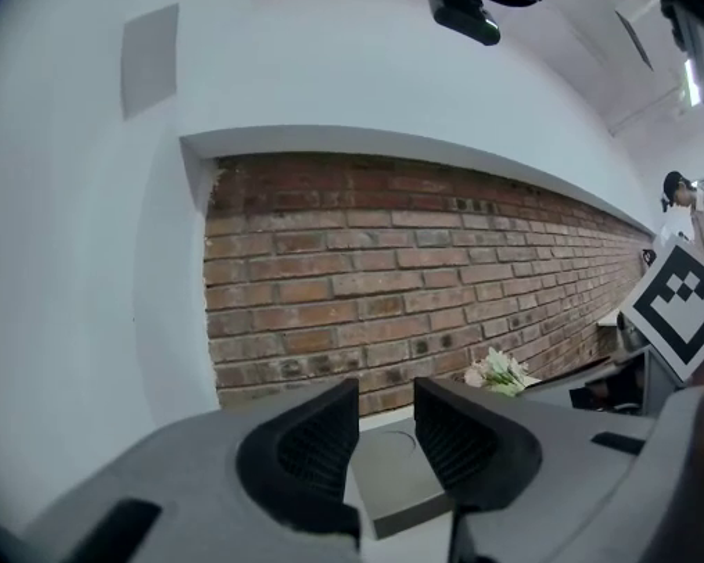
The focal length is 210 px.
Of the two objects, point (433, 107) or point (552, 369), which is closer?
point (433, 107)

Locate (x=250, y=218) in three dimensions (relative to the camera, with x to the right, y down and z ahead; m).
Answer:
(-0.255, -0.154, 0.494)

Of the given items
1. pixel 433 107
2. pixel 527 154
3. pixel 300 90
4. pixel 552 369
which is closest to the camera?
pixel 300 90

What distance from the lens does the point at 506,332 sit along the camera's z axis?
55.7 centimetres

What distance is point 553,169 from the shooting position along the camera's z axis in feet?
1.750

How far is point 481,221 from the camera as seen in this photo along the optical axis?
1.971ft

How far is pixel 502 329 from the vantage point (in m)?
0.556

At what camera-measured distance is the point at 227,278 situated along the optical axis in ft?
1.535

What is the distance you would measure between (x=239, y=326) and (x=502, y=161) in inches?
34.37

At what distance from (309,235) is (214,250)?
0.774 ft

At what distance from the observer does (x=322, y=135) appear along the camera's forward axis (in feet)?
1.394

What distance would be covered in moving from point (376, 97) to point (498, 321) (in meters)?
0.732

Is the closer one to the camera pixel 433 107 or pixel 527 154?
pixel 433 107

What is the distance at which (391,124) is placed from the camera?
41.8 cm

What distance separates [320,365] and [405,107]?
26.46 inches

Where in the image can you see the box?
(397,476)

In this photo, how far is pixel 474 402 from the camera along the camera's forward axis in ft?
0.213

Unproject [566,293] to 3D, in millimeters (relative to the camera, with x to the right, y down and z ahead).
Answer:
(934, 57, 639)
